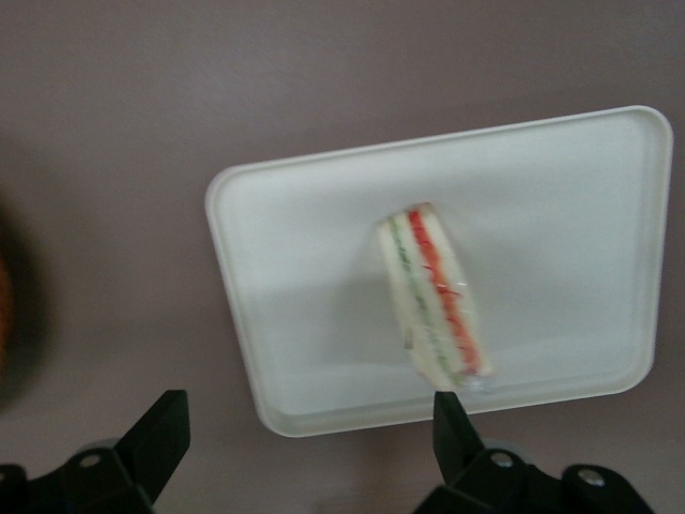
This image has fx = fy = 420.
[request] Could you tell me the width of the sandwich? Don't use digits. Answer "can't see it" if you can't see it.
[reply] Fifty-seven millimetres.
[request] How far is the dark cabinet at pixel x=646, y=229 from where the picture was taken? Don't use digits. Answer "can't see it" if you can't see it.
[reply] can't see it
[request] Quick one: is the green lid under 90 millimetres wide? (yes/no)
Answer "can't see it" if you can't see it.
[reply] can't see it
